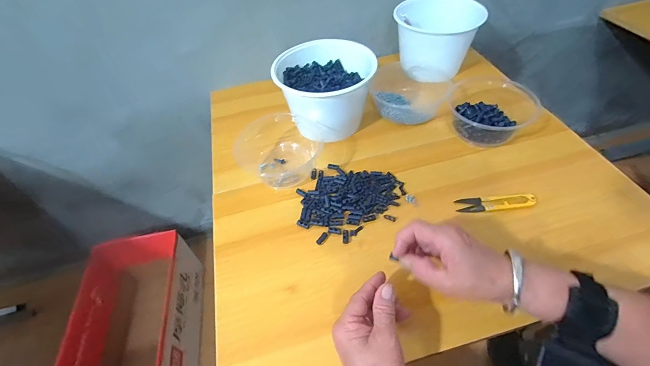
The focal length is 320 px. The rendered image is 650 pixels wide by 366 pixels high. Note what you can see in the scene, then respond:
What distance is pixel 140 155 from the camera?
0.722 meters

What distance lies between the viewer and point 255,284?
383 mm

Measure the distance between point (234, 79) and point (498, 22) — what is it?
57.8cm

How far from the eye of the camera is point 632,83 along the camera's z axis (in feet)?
2.803

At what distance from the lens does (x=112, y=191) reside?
79.0cm

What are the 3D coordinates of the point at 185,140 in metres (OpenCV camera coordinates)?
(-0.312, -0.094, 0.706)

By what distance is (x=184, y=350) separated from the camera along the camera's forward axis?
705 millimetres

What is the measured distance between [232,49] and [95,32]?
0.768ft

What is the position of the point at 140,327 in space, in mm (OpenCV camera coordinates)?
(-462, 362, 790)

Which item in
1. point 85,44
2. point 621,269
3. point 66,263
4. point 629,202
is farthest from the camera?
point 66,263

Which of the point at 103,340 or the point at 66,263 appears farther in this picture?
the point at 66,263

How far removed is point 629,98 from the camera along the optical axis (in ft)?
2.903

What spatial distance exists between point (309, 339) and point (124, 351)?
0.652m

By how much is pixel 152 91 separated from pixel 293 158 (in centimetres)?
34.5

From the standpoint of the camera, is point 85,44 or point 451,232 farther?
point 85,44

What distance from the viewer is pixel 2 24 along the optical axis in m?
0.532

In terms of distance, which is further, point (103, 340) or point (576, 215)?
point (103, 340)

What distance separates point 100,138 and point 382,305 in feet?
2.246

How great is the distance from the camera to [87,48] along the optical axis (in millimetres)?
571

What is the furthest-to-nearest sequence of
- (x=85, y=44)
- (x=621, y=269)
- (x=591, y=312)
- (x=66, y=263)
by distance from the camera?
(x=66, y=263) → (x=85, y=44) → (x=621, y=269) → (x=591, y=312)

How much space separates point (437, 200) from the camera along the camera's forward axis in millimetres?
447

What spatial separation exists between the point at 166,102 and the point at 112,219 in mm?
410

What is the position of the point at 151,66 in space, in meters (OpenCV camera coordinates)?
(-0.333, -0.224, 0.608)
